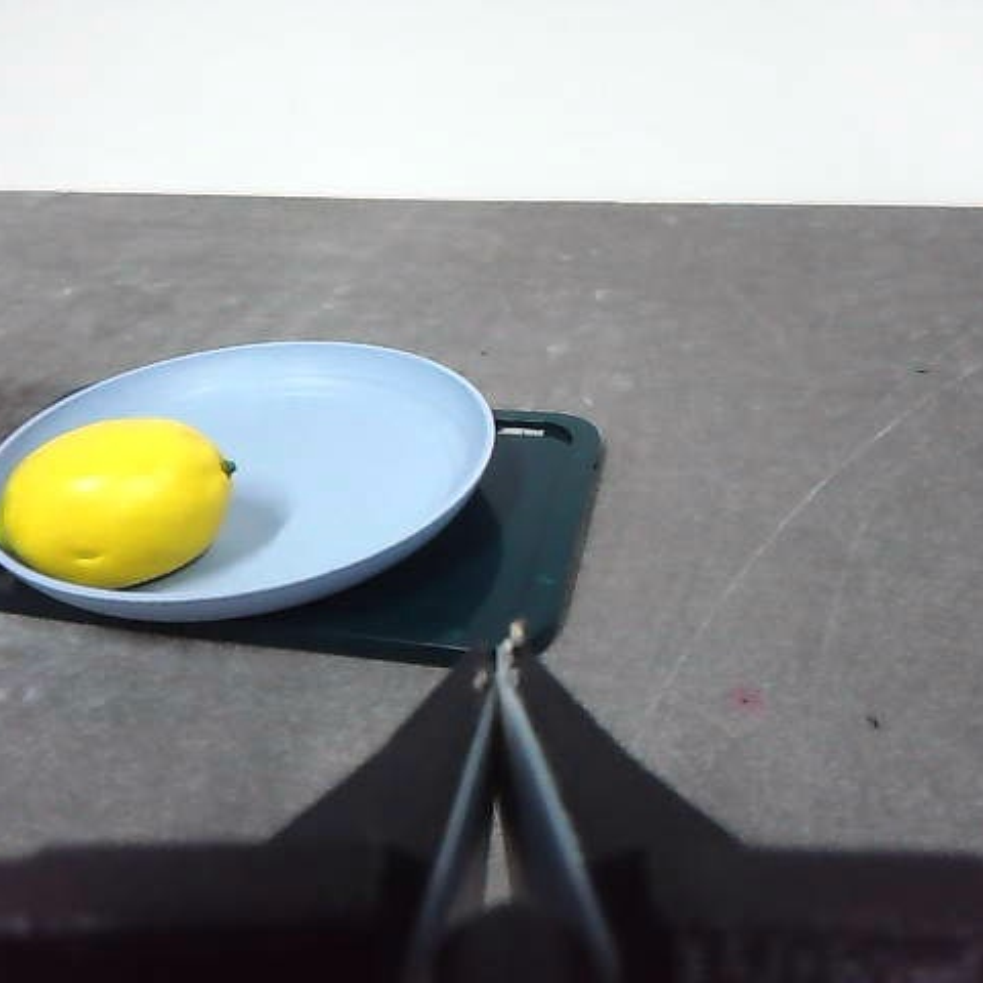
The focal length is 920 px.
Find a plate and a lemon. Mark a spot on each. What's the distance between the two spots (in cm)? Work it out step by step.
Plate: pixel (369, 441), depth ≈ 40.0 cm
Lemon: pixel (115, 500), depth ≈ 30.1 cm
Offset in the image plane ≈ 7.3 cm
Depth offset = 40.0 - 30.1 = 9.9 cm
Total distance = √(offset in the image plane² + depth offset²) = √(7.3² + 9.9²) = 12.3 cm
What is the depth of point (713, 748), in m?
0.27
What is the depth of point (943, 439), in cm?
41.0
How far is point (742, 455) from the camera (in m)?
0.41
